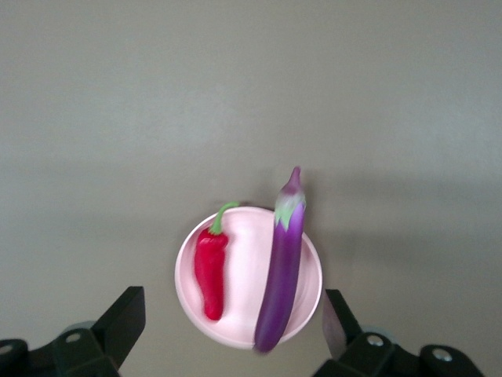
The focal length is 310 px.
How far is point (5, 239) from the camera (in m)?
0.468
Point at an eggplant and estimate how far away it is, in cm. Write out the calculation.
Location: (278, 301)
Edges: (269, 351), (298, 166)
Span in pixels = √((298 − 269)² + (351 − 166)²) = 187 px
Physical span ≈ 24.3 cm
Distance = focal length × physical span ÷ span in pixels = 310 × 24.3 ÷ 187 = 40.3 cm
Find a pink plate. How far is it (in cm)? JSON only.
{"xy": [248, 225], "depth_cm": 42.2}
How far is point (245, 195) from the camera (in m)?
0.421
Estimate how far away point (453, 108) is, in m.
0.377
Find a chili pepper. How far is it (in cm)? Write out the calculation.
Location: (212, 239)
Edges: (195, 256), (224, 261)
Span in pixels = √((224 − 195)² + (261 − 256)²) = 29 px
Physical span ≈ 4.0 cm
Distance = focal length × physical span ÷ span in pixels = 310 × 4.0 ÷ 29 = 42.8 cm
